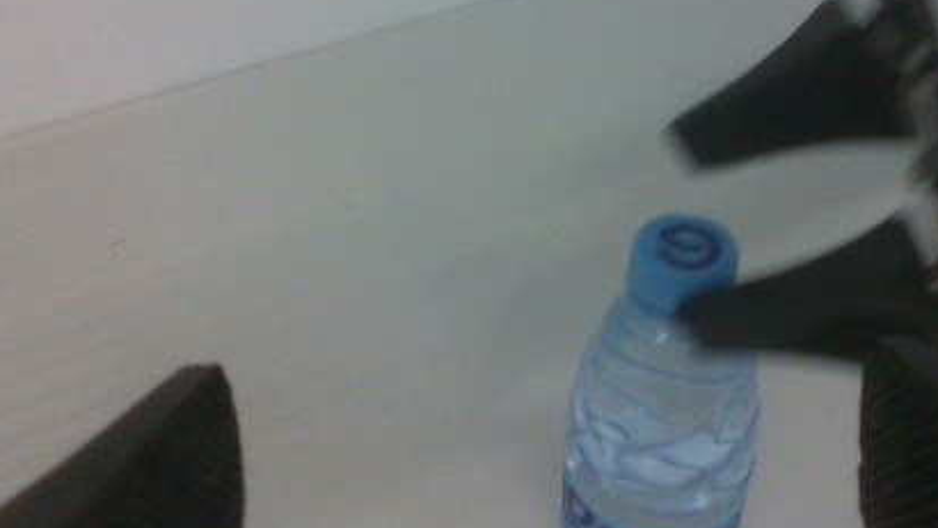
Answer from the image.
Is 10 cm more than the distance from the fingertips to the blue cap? No
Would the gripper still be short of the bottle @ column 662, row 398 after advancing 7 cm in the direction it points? Yes
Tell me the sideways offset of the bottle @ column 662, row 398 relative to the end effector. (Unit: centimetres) 3.7 to the right
